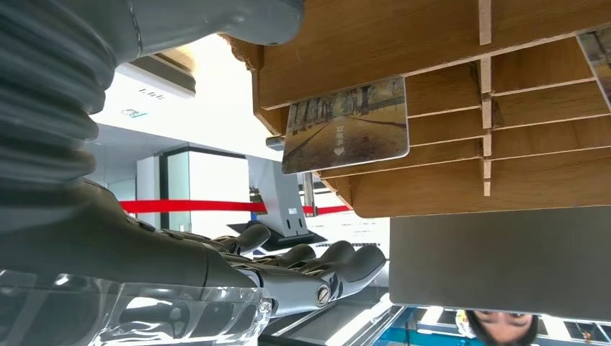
- Taking depth into account, what's the distance between point (560, 275) and point (336, 60) (millimetres)?
= 265
- Which object, point (519, 194) or point (560, 275), has more distance to the camera?
= point (560, 275)
- Distance of point (458, 239) from the lens (millimetres)?
= 301
